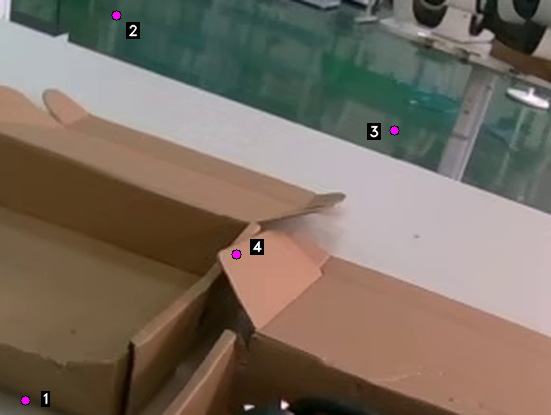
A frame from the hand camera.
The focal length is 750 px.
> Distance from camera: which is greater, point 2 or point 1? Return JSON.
{"answer": "point 2"}
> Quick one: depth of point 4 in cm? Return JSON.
{"answer_cm": 43.1}
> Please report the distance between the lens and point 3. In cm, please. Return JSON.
{"answer_cm": 342.8}
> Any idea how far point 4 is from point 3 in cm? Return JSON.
{"answer_cm": 307.4}
